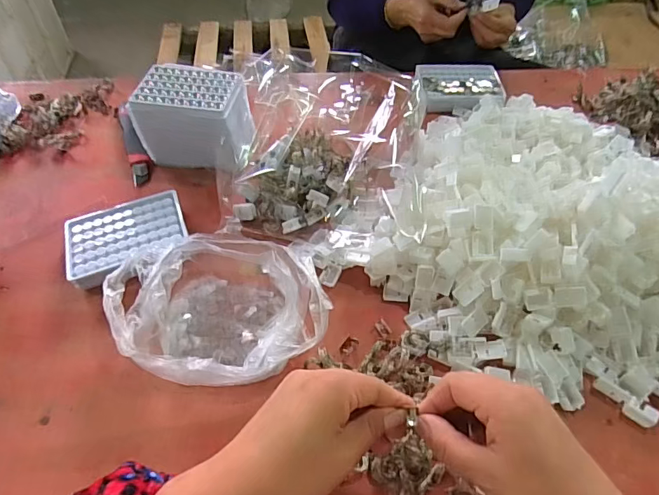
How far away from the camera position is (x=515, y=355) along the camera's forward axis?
44.1cm

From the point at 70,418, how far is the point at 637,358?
1.781 feet

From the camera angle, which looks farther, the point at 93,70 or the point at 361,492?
the point at 93,70

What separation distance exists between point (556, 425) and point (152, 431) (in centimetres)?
33.8

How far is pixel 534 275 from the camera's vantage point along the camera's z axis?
45.2cm

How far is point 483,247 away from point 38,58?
1680 millimetres

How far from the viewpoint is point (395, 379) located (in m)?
0.415

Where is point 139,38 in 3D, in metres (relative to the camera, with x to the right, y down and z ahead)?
(-0.800, -0.879, 1.896)

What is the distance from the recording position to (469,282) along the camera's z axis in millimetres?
458

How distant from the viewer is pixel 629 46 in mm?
1676

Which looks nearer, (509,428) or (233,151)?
(509,428)

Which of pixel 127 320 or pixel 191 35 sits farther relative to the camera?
pixel 191 35

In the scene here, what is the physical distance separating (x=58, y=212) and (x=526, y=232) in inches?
22.05

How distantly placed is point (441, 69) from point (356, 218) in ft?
1.165

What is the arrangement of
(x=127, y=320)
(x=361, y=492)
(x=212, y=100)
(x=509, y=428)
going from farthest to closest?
1. (x=212, y=100)
2. (x=127, y=320)
3. (x=361, y=492)
4. (x=509, y=428)

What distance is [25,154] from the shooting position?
2.123 feet

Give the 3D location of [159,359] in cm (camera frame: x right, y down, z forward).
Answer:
(-15.5, 10.2, 41.1)

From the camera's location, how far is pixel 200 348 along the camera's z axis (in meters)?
0.450

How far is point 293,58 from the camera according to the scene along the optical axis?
4.960 feet

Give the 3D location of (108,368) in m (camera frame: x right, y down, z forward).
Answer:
(-0.219, 0.120, 0.446)

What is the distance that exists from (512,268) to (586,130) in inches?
10.73

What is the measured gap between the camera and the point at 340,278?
513mm

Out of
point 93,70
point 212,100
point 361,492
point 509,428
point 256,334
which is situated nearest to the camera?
point 509,428
